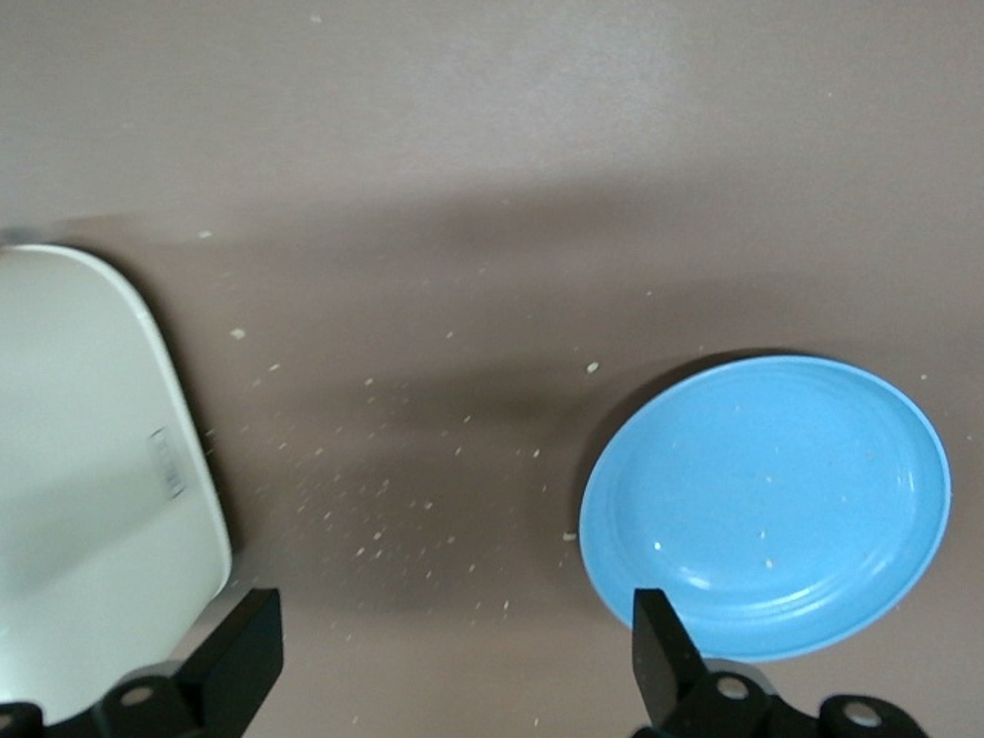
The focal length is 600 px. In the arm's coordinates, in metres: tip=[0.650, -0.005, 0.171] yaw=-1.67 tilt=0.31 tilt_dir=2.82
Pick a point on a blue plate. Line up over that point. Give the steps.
Blue plate: pixel (774, 492)
Going straight down, the gripper lands at: (499, 365)
Gap right in the image ≈ 0.157 m
Gap up in the image ≈ -0.077 m
Image right, in the arm's axes = (cos(yaw), sin(yaw)) = (cos(-1.67), sin(-1.67)) = (-0.099, -0.995)
Image up, in the arm's axes = (-sin(yaw), cos(yaw)) = (0.995, -0.099)
Move = gap right * image right + gap up * image up = 0.157 * (-0.099, -0.995) + (-0.077) * (0.995, -0.099) = (-0.092, -0.149) m
New position = tip + move = (0.650, -0.005) + (-0.092, -0.149) = (0.558, -0.154) m
Length of the move = sqrt((-0.092)^2 + (-0.149)^2) = 0.175 m
Lined up before the move (within 0.02 m)? 0.175 >= 0.02, so no
